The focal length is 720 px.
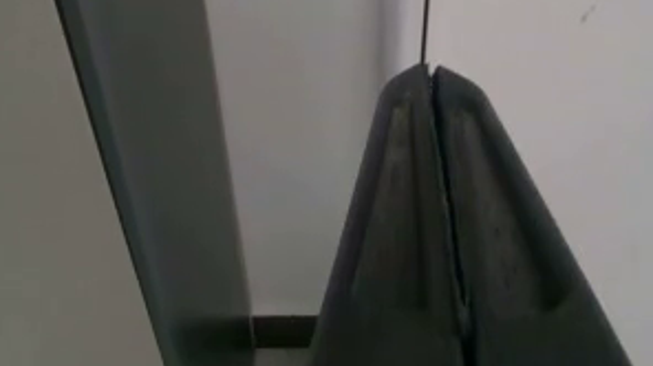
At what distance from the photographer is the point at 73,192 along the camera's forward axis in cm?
33.3

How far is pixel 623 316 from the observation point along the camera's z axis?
39.6 centimetres

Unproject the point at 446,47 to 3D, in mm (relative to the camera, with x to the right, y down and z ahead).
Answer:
(47, -53, 273)

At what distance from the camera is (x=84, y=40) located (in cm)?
27.4

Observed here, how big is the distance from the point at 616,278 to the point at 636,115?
112 mm

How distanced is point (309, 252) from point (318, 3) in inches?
10.17

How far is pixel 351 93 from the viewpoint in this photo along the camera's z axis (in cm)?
53.8

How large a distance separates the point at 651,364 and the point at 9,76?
14.99 inches

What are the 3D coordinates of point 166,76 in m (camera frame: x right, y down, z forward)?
(-0.086, -0.059, 0.394)

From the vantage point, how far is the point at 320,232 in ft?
2.124

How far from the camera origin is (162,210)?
39.3cm

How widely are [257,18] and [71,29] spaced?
0.787ft

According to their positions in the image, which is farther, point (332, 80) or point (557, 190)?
point (332, 80)

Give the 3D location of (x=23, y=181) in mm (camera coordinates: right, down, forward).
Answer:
(-133, -1, 328)

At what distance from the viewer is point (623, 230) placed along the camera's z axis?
1.139 ft

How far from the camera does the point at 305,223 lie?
0.639 metres

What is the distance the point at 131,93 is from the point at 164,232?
0.096 metres

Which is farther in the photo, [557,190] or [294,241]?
[294,241]

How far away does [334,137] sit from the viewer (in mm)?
570

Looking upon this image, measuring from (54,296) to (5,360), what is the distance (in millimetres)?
75
